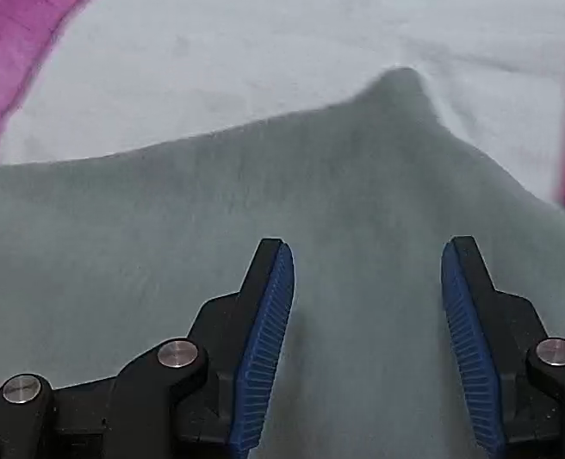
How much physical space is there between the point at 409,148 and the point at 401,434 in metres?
0.086

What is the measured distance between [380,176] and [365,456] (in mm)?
84

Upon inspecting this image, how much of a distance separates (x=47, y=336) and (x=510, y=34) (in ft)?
0.684

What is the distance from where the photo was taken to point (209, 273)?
6.77 inches

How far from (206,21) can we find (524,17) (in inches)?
5.80

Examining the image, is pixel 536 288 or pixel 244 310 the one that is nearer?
pixel 244 310

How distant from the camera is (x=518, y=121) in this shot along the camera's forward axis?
15.6 centimetres

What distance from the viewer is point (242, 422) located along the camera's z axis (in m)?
0.078

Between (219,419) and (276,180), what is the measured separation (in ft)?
0.362

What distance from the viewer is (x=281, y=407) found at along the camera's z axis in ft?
0.484

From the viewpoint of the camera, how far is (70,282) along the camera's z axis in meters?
0.196

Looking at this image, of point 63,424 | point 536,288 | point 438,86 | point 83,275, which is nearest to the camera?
point 63,424

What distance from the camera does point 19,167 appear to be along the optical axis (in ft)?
0.787

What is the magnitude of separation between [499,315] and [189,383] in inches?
2.10

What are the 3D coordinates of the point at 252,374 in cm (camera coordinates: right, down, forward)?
(-0.5, 2.4, 8.7)

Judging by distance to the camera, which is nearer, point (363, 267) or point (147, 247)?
point (363, 267)

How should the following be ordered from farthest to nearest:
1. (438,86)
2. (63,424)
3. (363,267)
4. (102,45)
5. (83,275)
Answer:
(102,45) → (83,275) → (438,86) → (363,267) → (63,424)

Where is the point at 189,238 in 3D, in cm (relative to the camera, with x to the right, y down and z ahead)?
(-3.2, 0.4, 18.1)

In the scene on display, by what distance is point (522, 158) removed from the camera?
15.1 cm

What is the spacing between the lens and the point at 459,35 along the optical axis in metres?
0.178

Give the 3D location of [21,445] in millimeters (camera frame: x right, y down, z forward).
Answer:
(-38, 33, 66)

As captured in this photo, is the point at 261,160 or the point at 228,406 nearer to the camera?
the point at 228,406

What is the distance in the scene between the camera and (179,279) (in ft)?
0.577
